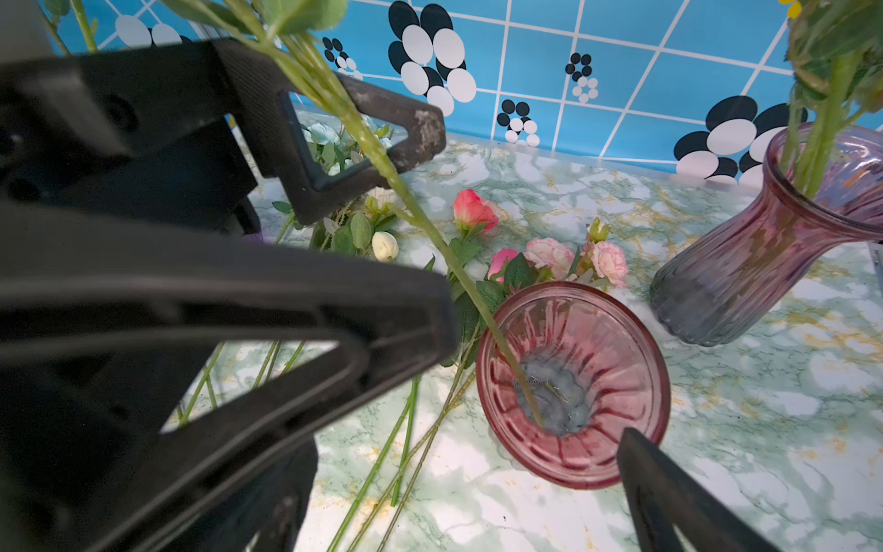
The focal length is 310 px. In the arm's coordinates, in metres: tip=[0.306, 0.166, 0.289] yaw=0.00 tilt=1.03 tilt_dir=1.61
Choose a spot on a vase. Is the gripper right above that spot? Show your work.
Vase: pixel (725, 280)
Spot straight below the gripper: (475, 472)
Error right in the picture: about 0.243 m
Error up in the picture: about 0.145 m
Picture right, in the arm's axes = (cos(yaw), sin(yaw)) = (cos(0.00), sin(0.00)) = (1.000, 0.000)
Picture up, in the arm's axes = (-sin(yaw), cos(yaw)) = (0.000, 1.000)
Move = error right * picture right + error up * picture up = 0.243 * (1.000, 0.000) + 0.145 * (0.000, 1.000) = (0.243, 0.145) m
New position = tip + move = (0.306, 0.166) + (0.243, 0.145) = (0.549, 0.311) m
Distance to move = sqrt(0.243^2 + 0.145^2) = 0.283 m
Lined up (within 0.02 m)? 0.283 >= 0.02, so no
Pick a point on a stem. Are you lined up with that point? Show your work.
Stem: pixel (412, 411)
Spot straight below the gripper: (475, 472)
Error right in the picture: about -0.072 m
Error up in the picture: about 0.056 m
Picture right, in the arm's axes = (cos(yaw), sin(yaw)) = (cos(0.00), sin(0.00)) = (1.000, 0.000)
Picture up, in the arm's axes = (-sin(yaw), cos(yaw)) = (0.000, 1.000)
Move = error right * picture right + error up * picture up = -0.072 * (1.000, 0.000) + 0.056 * (0.000, 1.000) = (-0.072, 0.056) m
New position = tip + move = (0.306, 0.166) + (-0.072, 0.056) = (0.234, 0.222) m
Distance to move = sqrt((-0.072)^2 + 0.056^2) = 0.091 m
Lined up (within 0.02 m)? 0.091 >= 0.02, so no
